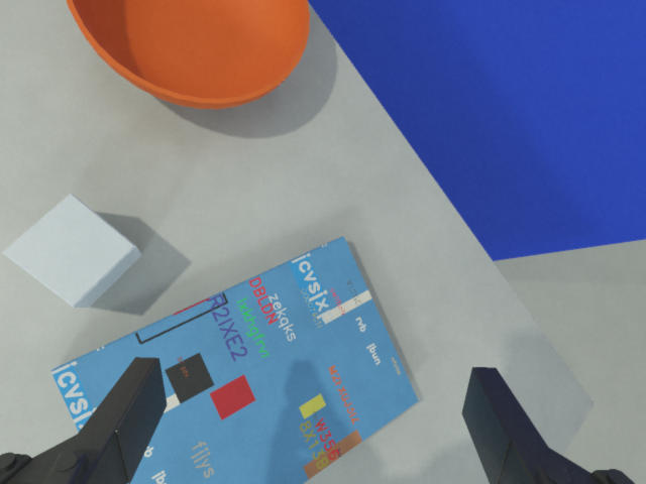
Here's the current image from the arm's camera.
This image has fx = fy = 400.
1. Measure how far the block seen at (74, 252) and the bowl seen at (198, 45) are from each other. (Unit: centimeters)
about 16.8 centimeters
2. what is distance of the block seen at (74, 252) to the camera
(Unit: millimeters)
about 201 millimeters
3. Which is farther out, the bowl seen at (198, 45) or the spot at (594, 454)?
the spot at (594, 454)
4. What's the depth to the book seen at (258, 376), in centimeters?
about 24.8 centimeters
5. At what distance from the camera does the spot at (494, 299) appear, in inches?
about 13.4 inches
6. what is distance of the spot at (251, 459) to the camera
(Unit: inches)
about 9.4 inches
